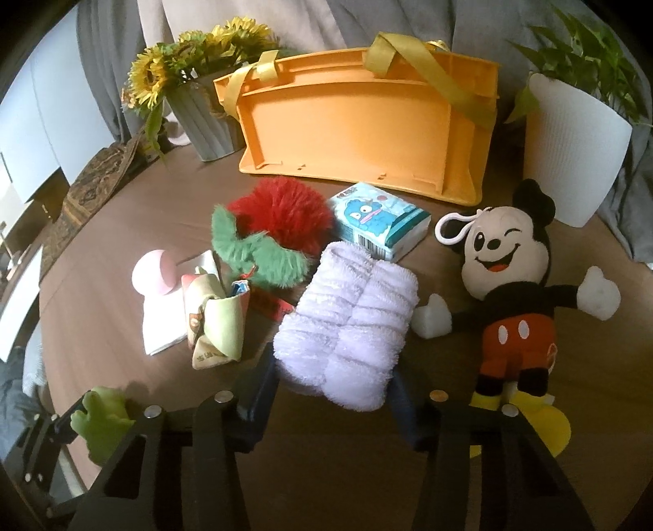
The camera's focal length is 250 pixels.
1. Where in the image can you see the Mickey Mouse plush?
(510, 286)
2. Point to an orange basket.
(367, 123)
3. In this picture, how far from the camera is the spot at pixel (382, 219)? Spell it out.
Seventeen centimetres
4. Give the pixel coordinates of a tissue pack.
(380, 221)
